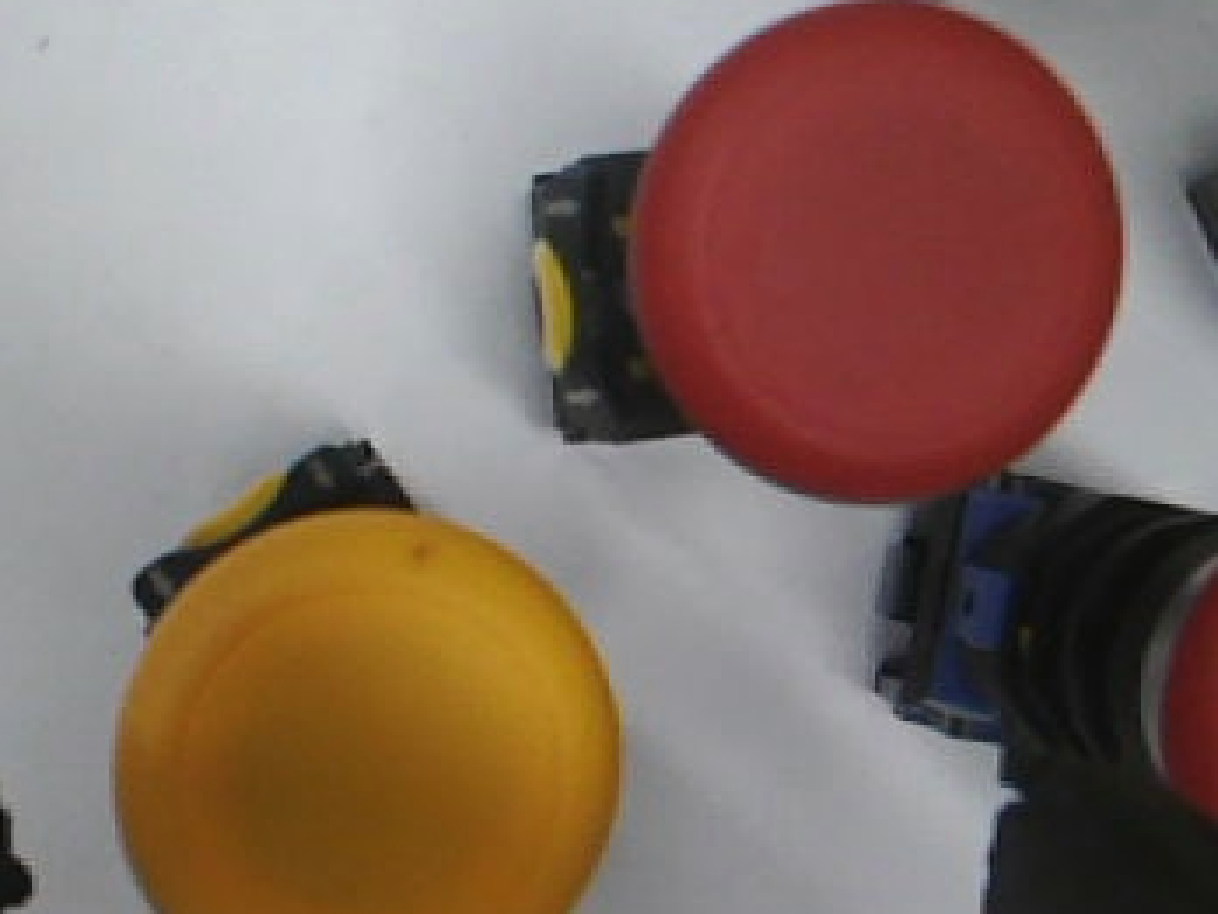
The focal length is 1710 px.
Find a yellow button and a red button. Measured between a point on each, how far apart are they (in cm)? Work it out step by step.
Yellow button: pixel (369, 740), depth ≈ 12.7 cm
Red button: pixel (873, 250), depth ≈ 12.9 cm
Offset across the image ≈ 5.3 cm
Depth offset = 12.9 − 12.7 = 0.2 cm
Distance = √(offset across the image² + depth offset²) = √(5.3² + 0.2²) = 5.3 cm
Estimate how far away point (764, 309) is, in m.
0.129
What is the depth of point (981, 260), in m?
0.130
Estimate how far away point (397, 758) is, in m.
0.127
